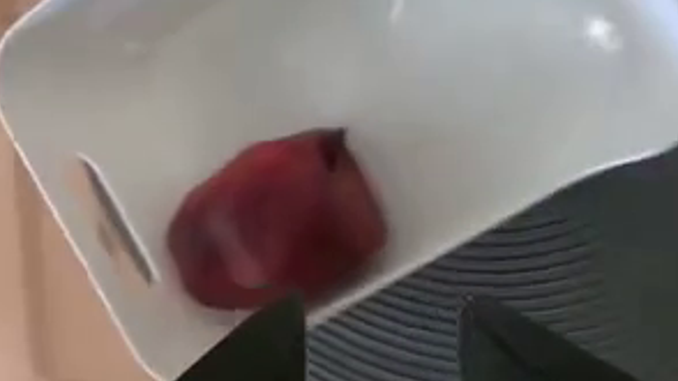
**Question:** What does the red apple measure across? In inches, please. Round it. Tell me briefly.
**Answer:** 3 inches or so.

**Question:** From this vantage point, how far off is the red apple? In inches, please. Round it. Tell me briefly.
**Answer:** Its depth is about 10 inches.

